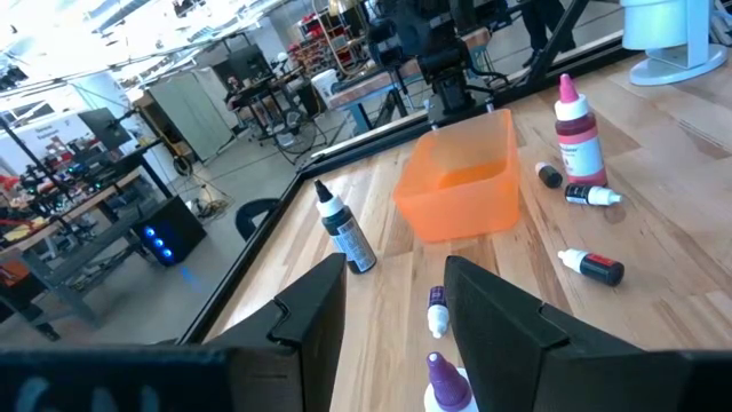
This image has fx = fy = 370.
Query: Work out how far left or right the bottle located at [339, 221] is from the claw.
Options: left by 0.043 meters | right by 0.043 meters
Result: left by 0.043 meters
Query: What's the fingertip-to-target distance if the target is the purple cap located at [453, 394]?
Options: 0.093 meters | 0.066 meters
Result: 0.066 meters
Query: From this vantage point, how far off is the bottle located at [339, 221]?
Options: 0.407 meters | 0.867 meters
Result: 0.407 meters
